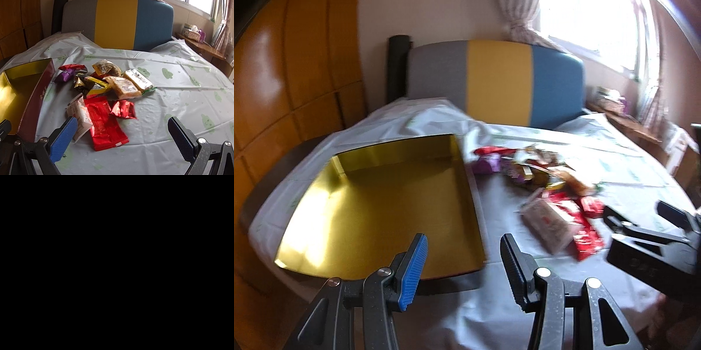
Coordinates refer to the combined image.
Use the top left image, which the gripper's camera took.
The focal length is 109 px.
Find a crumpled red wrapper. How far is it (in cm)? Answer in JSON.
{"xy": [123, 109], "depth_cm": 20.0}
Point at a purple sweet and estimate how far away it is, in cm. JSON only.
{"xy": [65, 75], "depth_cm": 26.6}
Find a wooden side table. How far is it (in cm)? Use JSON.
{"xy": [201, 47], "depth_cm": 78.5}
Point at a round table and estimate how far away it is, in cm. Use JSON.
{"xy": [184, 85], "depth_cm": 32.9}
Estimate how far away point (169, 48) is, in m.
0.83
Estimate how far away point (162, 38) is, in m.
0.92
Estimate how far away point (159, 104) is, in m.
0.26
